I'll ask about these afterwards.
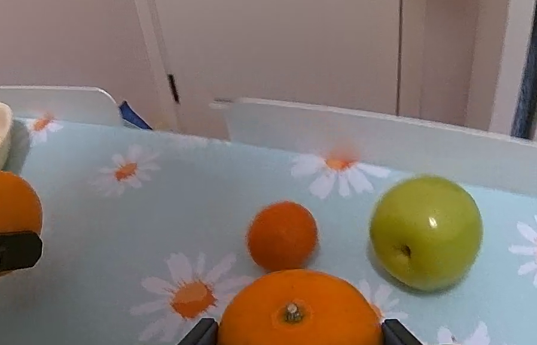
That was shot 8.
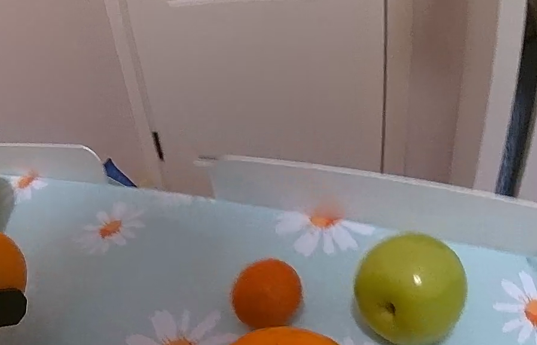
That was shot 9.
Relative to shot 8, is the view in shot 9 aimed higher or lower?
Higher.

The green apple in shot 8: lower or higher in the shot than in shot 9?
Higher.

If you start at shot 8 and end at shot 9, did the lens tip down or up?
Up.

